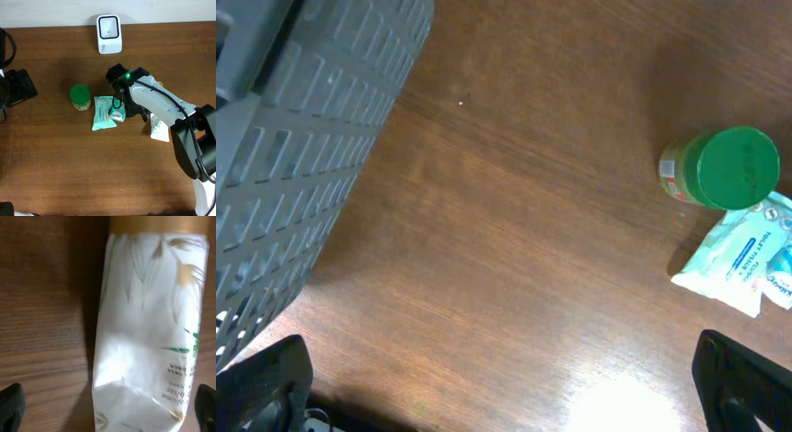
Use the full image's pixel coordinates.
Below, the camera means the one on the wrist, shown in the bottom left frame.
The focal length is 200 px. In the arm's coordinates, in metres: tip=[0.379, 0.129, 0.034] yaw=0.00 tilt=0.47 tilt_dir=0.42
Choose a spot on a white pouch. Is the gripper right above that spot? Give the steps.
White pouch: at (150, 336)
Going straight down, the gripper lands at: (82, 361)
Error right in the image ≈ 0.027 m
Error up in the image ≈ 0.025 m
Image right, in the arm's axes = (cos(yaw), sin(yaw)) = (cos(0.00), sin(0.00)) = (1.000, 0.000)
Image up, in the arm's axes = (-sin(yaw), cos(yaw)) = (0.000, 1.000)
Move = error right × image right + error up × image up = 0.027 × (1.000, 0.000) + 0.025 × (0.000, 1.000) = (0.027, 0.025) m
Goal = tip + move = (0.379, 0.129) + (0.027, 0.025) = (0.406, 0.154) m
Length of the move = √(0.027² + 0.025²) = 0.037 m
Lined up (within 0.02 m)? 0.037 ≥ 0.02, so no
